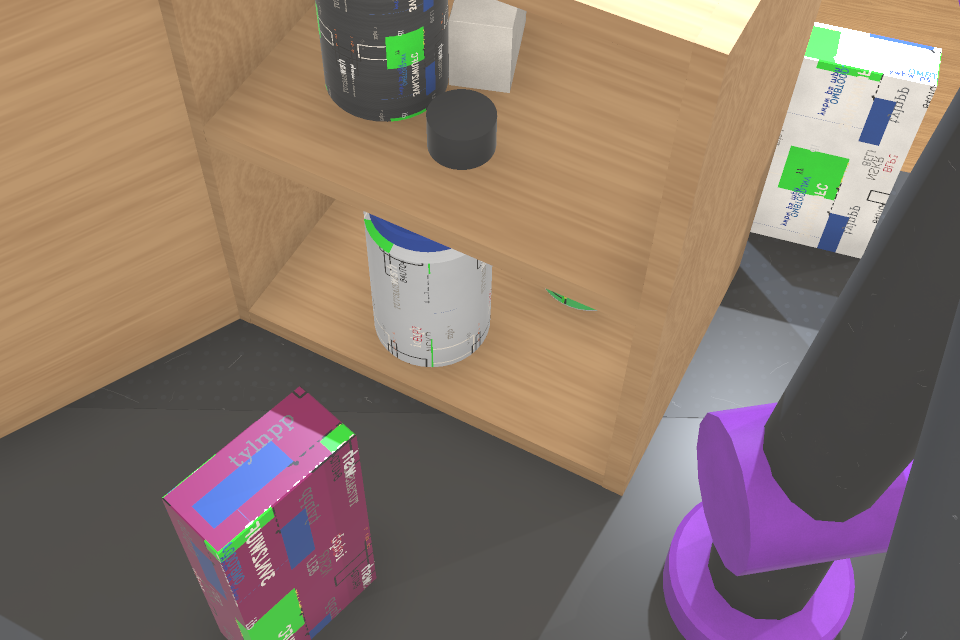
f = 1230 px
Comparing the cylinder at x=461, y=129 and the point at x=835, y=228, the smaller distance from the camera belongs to the cylinder at x=461, y=129.
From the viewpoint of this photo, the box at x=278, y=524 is six hundred nineteen millimetres away.
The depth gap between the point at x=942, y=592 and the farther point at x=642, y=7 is one hundred ninety-five millimetres.
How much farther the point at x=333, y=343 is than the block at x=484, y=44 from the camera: one hundred forty-nine millimetres.
